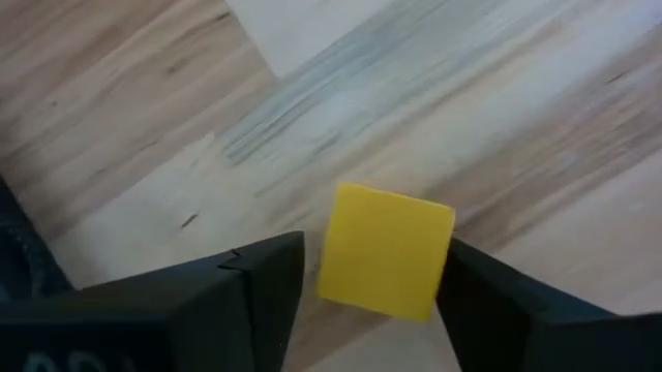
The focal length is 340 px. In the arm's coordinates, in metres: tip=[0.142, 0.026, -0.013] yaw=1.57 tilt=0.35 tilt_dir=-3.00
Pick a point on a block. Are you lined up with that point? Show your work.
Block: pixel (389, 231)
Going straight down, the gripper lands at: (365, 247)
Offset right in the picture ≈ 0.005 m
Offset up in the picture ≈ 0.008 m
Picture right, in the arm's axes = (cos(yaw), sin(yaw)) = (cos(1.57), sin(1.57)) = (0.001, 1.000)
Picture up, in the arm's axes = (-sin(yaw), cos(yaw)) = (-1.000, 0.001)
Move = offset right × picture right + offset up × picture up = 0.005 × (0.001, 1.000) + 0.008 × (-1.000, 0.001) = (-0.008, 0.005) m
Goal = tip + move = (0.142, 0.026) + (-0.008, 0.005) = (0.134, 0.031) m
Length of the move = √((-0.008)² + 0.005²) = 0.009 m
Lined up (within 0.02 m)? 0.009 < 0.02, so yes
